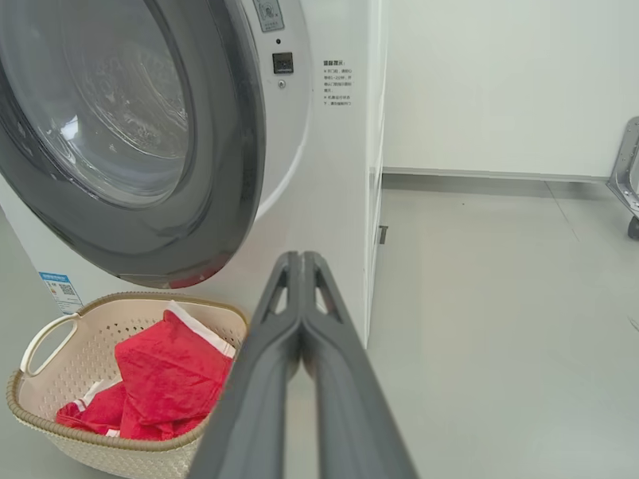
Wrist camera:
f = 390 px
distance camera to the point at (422, 303)	775 millimetres
estimated 3D distance, the point at (320, 138) to the point at (422, 303)	456 millimetres
the point at (456, 467) distance to camera	508 millimetres
estimated depth of the point at (605, 309)	747 millimetres
the point at (605, 309) to the point at (95, 106) straight line	904 millimetres
closer to viewer the point at (594, 266) vs the point at (370, 173)	the point at (370, 173)
depth reading for the point at (95, 106)	484 millimetres
depth to the point at (320, 138)	438 millimetres
